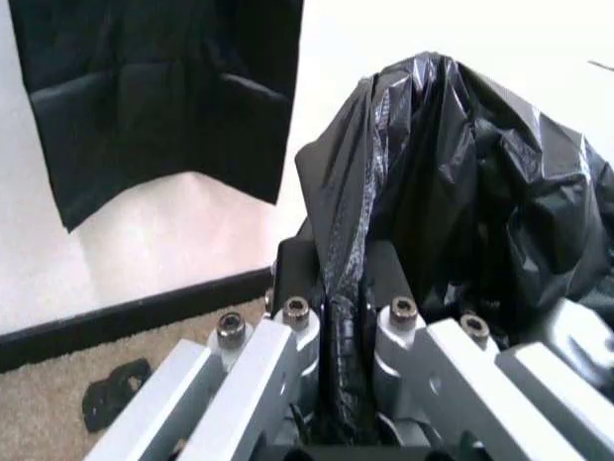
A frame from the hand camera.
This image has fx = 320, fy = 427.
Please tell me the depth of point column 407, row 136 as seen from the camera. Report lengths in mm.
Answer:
132 mm
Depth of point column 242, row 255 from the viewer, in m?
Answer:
0.575 m
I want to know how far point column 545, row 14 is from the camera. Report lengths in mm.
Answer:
688 mm
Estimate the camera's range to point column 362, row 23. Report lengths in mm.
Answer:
481 mm
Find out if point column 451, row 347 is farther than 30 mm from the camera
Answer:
Yes
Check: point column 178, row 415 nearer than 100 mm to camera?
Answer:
Yes
